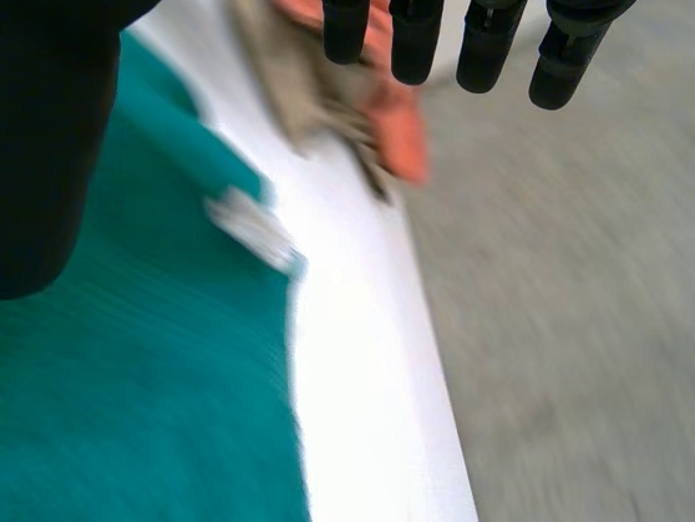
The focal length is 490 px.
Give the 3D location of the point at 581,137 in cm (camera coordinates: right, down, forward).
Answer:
(33.8, -17.9, 72.4)

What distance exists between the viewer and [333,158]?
52.6cm

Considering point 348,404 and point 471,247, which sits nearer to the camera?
point 348,404

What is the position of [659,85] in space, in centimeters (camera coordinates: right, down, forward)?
(43.6, -24.6, 70.1)

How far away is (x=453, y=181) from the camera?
0.79 m

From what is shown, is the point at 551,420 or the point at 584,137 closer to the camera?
the point at 551,420

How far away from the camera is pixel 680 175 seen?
0.64 m

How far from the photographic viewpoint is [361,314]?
442mm

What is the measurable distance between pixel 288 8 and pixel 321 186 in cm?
16.0

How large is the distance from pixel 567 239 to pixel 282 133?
0.45m

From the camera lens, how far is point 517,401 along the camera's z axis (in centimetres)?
62.6

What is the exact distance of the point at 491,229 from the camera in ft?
2.40

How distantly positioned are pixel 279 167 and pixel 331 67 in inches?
4.34

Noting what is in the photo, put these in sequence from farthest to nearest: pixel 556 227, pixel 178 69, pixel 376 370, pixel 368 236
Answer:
pixel 556 227, pixel 368 236, pixel 376 370, pixel 178 69

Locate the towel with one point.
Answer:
[117,400]

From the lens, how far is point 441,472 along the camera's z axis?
1.646 feet

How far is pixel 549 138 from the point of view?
2.446ft

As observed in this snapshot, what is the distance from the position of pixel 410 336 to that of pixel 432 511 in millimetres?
194
